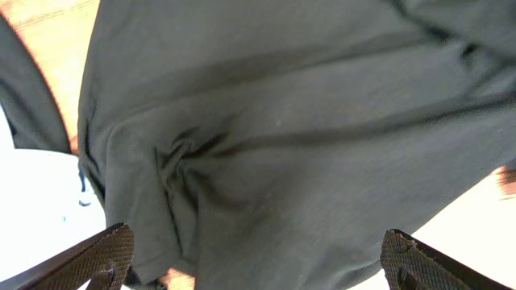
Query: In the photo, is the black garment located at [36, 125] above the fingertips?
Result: yes
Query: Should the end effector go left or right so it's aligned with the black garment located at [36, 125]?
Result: left
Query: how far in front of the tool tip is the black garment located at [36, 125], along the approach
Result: ~15.3 cm
